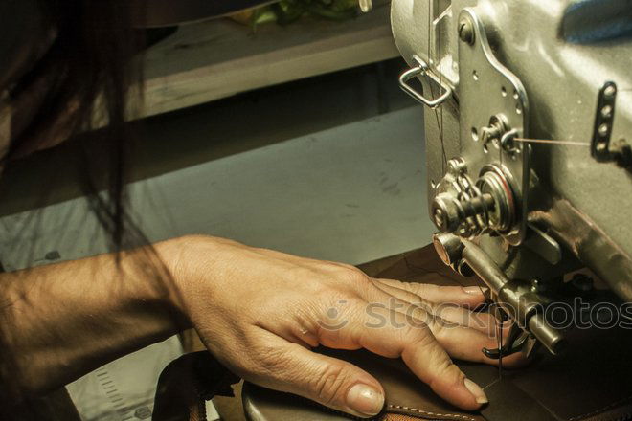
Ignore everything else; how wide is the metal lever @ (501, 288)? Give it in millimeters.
12 mm

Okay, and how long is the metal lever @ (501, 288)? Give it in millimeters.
84 mm

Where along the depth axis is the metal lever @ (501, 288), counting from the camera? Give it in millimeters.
715 mm

